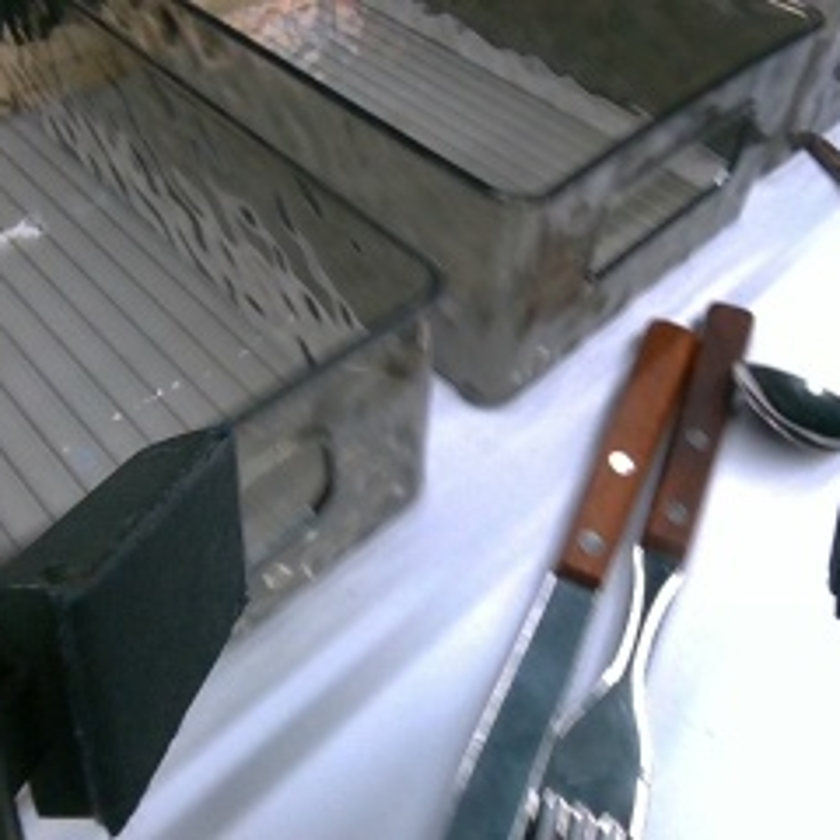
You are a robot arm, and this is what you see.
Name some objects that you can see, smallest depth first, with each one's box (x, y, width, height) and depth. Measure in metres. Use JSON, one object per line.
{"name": "knife with wooden handle", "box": [448, 322, 248, 518], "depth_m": 0.169}
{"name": "gray transparent plastic bin", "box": [94, 0, 728, 402], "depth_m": 0.312}

